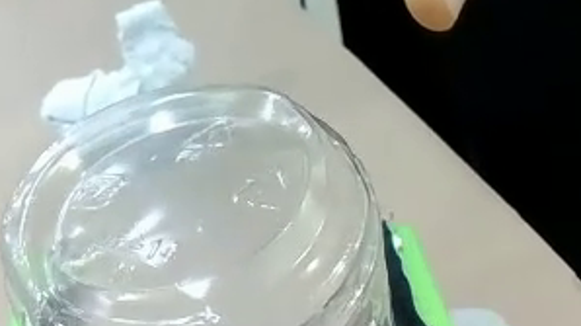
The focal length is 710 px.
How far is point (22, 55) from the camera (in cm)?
34.8
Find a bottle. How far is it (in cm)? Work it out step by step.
Pixel: (193, 260)
Edges: (19, 323), (387, 281)
Apparent size = √((387 - 19)² + (323 - 281)²) = 370 px
True size ≈ 6.3 cm
Distance from the camera = focal length · true size / apparent size = 710 · 6.3 / 370 = 12.1 cm
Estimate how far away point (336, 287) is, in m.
0.109
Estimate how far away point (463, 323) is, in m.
0.106
